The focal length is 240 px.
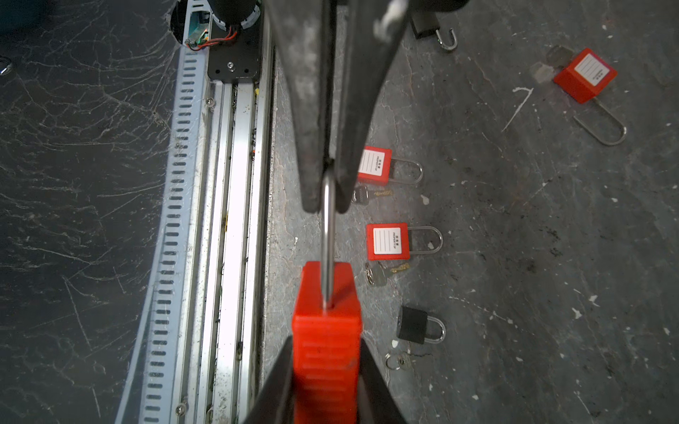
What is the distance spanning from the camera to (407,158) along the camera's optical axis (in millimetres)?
299

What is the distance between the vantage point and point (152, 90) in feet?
1.085

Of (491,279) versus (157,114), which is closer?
(491,279)

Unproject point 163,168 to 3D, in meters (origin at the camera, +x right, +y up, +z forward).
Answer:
(-0.211, 0.054, 0.313)

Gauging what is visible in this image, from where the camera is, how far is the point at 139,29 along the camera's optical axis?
34.8cm

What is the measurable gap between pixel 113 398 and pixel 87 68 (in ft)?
1.358

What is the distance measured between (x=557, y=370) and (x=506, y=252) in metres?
0.123

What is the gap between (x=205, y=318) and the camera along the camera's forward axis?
284 millimetres

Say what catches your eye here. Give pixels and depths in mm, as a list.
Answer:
- key [377, 273]: 278 mm

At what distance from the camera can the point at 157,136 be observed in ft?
1.051

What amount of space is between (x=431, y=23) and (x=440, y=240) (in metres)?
0.267

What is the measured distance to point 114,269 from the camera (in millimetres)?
297

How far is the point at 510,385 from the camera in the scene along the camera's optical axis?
256 mm

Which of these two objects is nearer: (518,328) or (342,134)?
(342,134)

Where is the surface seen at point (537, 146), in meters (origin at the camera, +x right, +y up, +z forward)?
(0.261, 0.075, 0.293)

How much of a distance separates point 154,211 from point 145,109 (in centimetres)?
13.6

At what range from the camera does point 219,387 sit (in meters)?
0.273

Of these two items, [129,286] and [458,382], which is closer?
[458,382]
